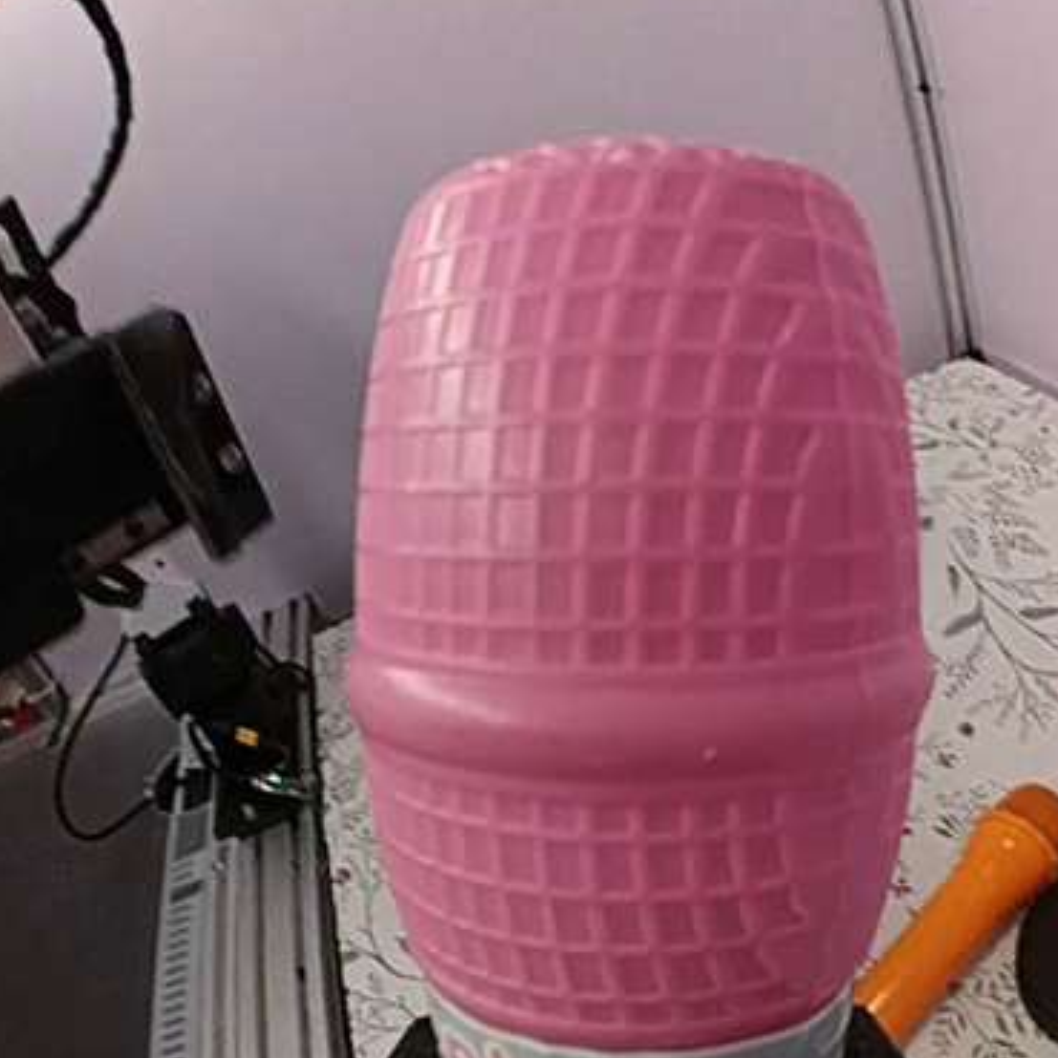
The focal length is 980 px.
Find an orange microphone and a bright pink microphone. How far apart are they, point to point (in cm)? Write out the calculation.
Orange microphone: at (1010, 864), depth ~ 42.7 cm
Bright pink microphone: at (640, 669), depth ~ 5.7 cm
Gap across the image ~ 23.0 cm
Depth gap = 42.7 - 5.7 = 37.0 cm
Total distance = sqrt(gap across the image**2 + depth gap**2) = sqrt(23.0**2 + 37.0**2) = 43.6 cm
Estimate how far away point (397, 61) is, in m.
0.74
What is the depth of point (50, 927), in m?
0.63
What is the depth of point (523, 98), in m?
0.78
